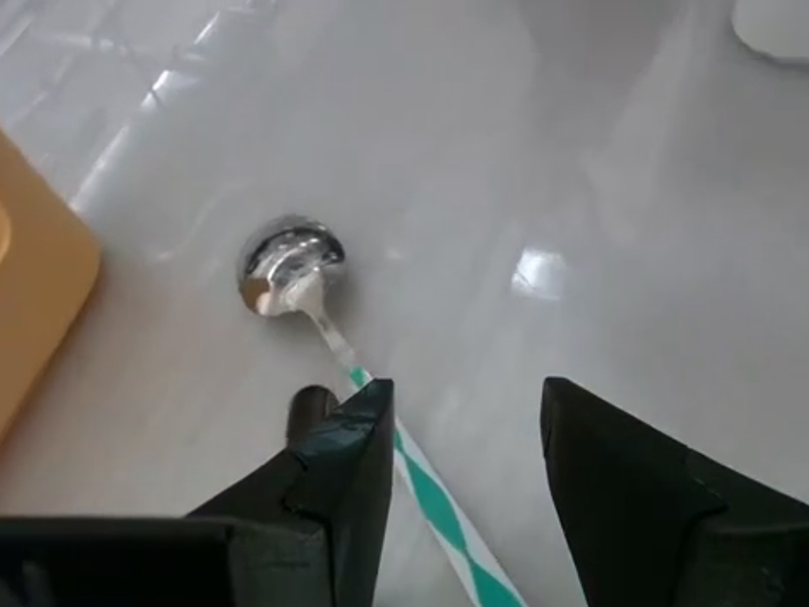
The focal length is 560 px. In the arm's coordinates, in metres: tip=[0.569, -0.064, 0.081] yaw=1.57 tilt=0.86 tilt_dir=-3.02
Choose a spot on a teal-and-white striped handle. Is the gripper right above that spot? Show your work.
Teal-and-white striped handle: at (438, 506)
Spot straight below the gripper: (478, 491)
Offset right in the image ≈ -0.013 m
Offset up in the image ≈ -0.004 m
Image right, in the arm's axes = (cos(yaw), sin(yaw)) = (cos(1.57), sin(1.57)) = (0.001, 1.000)
Image up, in the arm's axes = (-sin(yaw), cos(yaw)) = (-1.000, 0.001)
Move = offset right × image right + offset up × image up = -0.013 × (0.001, 1.000) + (-0.004) × (-1.000, 0.001) = (0.004, -0.013) m
Target = tip + move = (0.569, -0.064) + (0.004, -0.013) = (0.573, -0.077) m
Length of the move = √(0.004² + (-0.013)²) = 0.014 m
Lined up (within 0.02 m)? 0.014 < 0.02, so yes
